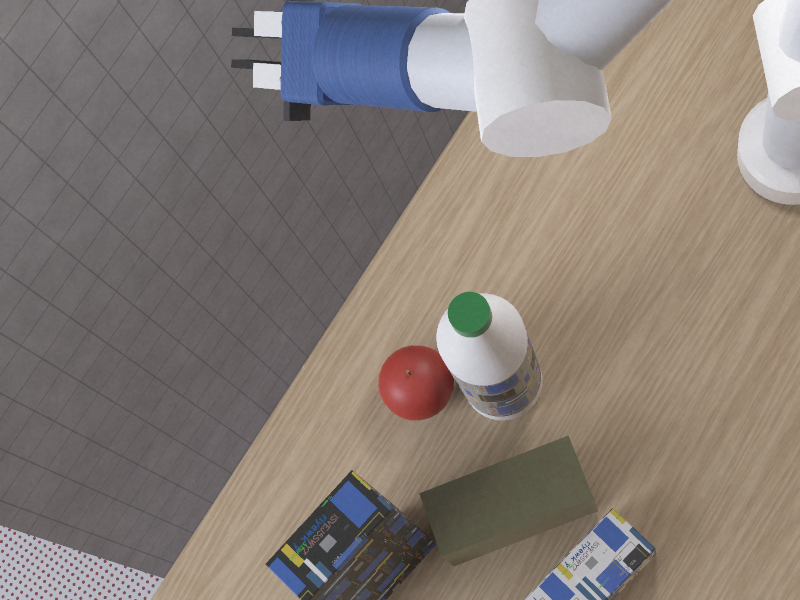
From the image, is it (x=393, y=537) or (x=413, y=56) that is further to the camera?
(x=393, y=537)

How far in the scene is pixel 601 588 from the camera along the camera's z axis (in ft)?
3.60

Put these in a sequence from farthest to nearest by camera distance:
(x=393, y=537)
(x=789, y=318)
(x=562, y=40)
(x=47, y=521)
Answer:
(x=47, y=521)
(x=789, y=318)
(x=393, y=537)
(x=562, y=40)

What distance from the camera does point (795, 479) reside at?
1.13 m

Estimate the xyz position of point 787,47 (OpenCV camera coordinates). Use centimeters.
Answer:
(26.8, -17.5, 99.5)

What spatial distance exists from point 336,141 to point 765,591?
931 millimetres

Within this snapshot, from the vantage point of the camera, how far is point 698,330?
1.18 m

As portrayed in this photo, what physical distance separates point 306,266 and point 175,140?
0.49m

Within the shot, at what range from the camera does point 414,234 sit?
49.29 inches

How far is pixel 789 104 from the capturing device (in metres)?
1.02

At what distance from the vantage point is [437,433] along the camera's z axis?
1196 mm

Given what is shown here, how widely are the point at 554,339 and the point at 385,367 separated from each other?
14.6cm

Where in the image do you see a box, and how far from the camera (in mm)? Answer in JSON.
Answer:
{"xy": [351, 547], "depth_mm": 990}

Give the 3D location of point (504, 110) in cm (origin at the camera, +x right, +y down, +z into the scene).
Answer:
(5.3, -9.7, 73.4)

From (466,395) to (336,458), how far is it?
134mm

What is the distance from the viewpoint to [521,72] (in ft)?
2.40

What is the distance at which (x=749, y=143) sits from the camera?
3.881ft

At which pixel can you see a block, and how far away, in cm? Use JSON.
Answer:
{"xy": [508, 502], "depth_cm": 110.6}

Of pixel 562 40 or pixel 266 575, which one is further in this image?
pixel 266 575
